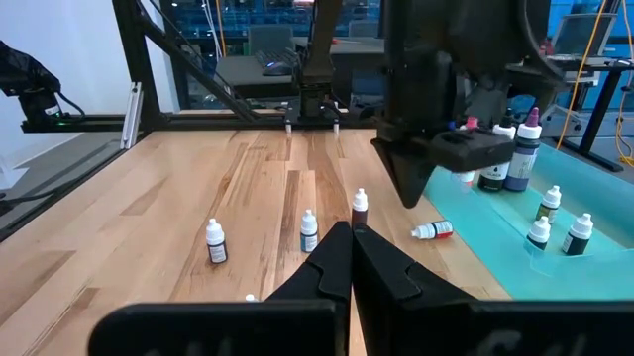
Is pixel 156,245 nearer the camera than pixel 524,272, or is it the reverse?
=> pixel 524,272
How far away from the viewer does pixel 212,319 sit? (in centimetres) A rough figure will do. Leave out the unit.
=> 3
Is it pixel 371,208 or pixel 25,17 that's farther from the camera?
=> pixel 25,17
